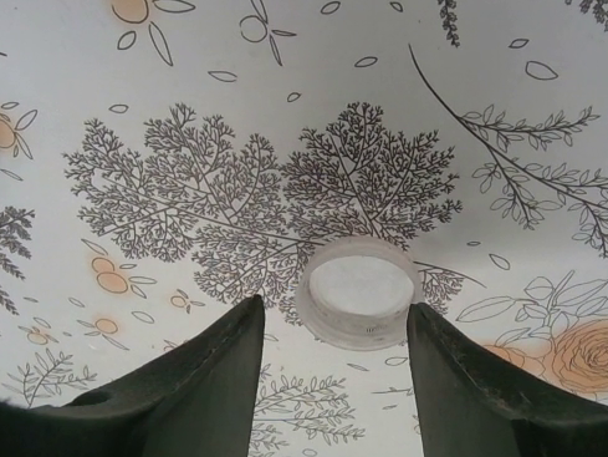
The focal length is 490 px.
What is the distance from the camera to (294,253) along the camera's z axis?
162 mm

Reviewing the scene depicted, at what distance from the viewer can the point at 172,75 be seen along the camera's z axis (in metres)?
0.136

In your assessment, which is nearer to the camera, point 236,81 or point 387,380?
point 236,81

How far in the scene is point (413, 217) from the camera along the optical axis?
0.485 ft

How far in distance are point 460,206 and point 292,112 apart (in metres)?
0.056

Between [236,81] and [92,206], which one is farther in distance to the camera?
[92,206]

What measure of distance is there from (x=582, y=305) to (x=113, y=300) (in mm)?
167

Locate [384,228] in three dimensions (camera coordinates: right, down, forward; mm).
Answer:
(25, 0, 152)

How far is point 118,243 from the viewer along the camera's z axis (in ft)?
0.562

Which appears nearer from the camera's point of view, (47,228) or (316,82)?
(316,82)

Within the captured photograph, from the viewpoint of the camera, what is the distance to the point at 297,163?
0.144 metres

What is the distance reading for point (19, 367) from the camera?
21.9 centimetres

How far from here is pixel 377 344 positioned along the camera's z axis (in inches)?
6.52

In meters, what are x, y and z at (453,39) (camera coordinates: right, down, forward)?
(0.037, -0.047, 0.119)

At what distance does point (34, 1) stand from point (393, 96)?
95 mm

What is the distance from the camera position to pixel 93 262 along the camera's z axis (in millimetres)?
178

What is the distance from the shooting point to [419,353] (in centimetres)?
12.2

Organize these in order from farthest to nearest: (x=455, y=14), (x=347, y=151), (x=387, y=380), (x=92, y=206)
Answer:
(x=387, y=380) → (x=92, y=206) → (x=347, y=151) → (x=455, y=14)

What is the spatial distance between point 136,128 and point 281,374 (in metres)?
0.108

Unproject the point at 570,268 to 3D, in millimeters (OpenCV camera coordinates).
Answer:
(85, 13, 149)

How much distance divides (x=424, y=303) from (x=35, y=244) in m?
0.135

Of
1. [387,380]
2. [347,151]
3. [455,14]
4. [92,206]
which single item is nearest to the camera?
[455,14]

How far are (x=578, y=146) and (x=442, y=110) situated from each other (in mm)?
39
